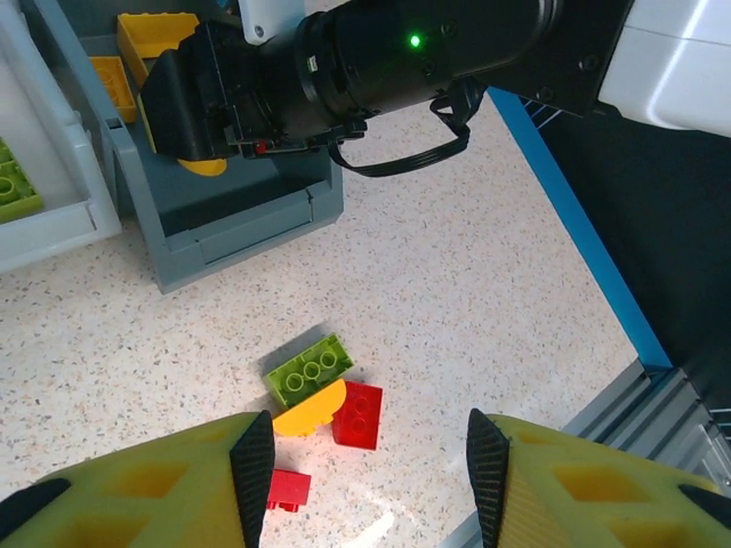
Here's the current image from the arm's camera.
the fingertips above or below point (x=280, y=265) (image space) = below
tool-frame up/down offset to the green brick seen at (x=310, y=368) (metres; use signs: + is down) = +0.15
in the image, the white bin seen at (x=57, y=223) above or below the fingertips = above
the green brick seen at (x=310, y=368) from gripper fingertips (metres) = 0.26
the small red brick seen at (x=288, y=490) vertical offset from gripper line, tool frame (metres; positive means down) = +0.19
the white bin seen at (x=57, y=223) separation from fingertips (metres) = 0.28
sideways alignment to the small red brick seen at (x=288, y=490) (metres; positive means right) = -0.06
